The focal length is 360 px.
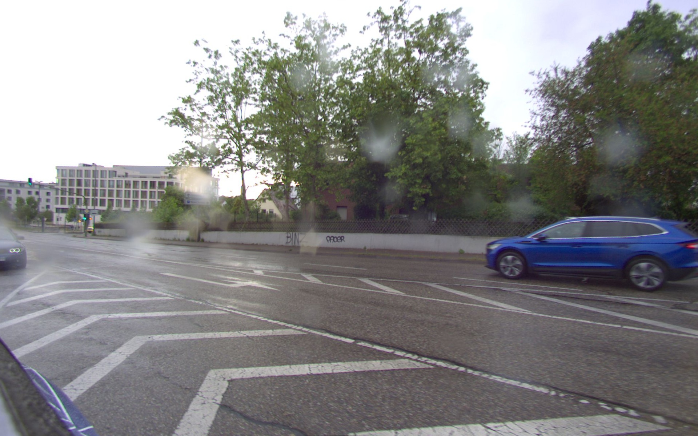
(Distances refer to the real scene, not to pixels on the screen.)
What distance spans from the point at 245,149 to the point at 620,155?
66.4ft

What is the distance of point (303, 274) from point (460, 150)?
9380mm

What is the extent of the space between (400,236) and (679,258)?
1140cm

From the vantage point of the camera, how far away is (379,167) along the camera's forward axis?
19304 millimetres

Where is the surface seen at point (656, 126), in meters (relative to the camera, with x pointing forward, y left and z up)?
(11.14, -9.59, 2.68)

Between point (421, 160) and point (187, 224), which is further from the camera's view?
point (187, 224)

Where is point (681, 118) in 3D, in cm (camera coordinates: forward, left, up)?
(1094, -1021, 287)

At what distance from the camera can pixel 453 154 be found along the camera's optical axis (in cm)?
1597

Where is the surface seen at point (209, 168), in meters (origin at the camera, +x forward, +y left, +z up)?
(27.81, 10.29, 3.59)

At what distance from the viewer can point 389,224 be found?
66.6ft

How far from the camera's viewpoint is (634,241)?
7925mm

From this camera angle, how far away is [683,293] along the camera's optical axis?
24.2 ft

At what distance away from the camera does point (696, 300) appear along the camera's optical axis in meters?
7.12

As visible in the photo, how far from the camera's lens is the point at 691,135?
11.0 meters

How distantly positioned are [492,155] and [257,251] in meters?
13.9

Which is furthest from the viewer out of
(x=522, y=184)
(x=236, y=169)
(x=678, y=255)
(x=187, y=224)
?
(x=522, y=184)

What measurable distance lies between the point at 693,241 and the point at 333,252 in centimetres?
1377

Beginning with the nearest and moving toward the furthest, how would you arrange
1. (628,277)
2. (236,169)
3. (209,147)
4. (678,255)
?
(678,255)
(628,277)
(209,147)
(236,169)

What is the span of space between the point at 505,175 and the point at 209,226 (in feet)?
82.3

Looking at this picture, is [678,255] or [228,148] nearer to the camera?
[678,255]

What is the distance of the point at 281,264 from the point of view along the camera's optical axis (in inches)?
547

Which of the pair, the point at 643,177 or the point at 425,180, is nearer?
the point at 643,177

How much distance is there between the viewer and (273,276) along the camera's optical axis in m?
10.6
